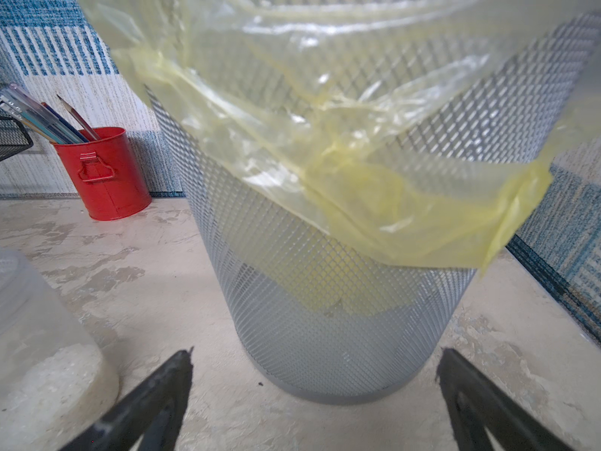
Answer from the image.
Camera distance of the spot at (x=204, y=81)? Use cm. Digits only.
8.7
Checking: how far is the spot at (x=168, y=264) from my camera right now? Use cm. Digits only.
33.8
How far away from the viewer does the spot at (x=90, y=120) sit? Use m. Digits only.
0.468
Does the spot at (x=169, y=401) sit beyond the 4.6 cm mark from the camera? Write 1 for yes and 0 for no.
1
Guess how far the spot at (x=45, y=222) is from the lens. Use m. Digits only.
0.434
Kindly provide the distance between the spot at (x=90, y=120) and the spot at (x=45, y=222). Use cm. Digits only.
17.6
